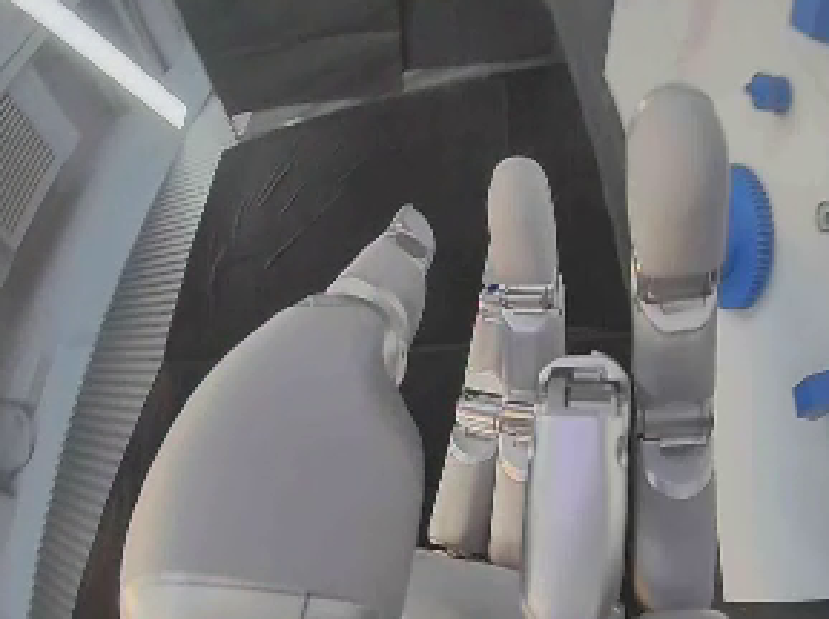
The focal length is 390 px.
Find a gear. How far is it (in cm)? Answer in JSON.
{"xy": [747, 236], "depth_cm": 14.3}
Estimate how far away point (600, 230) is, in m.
0.755
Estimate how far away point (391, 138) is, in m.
1.094
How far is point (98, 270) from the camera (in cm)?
140.4
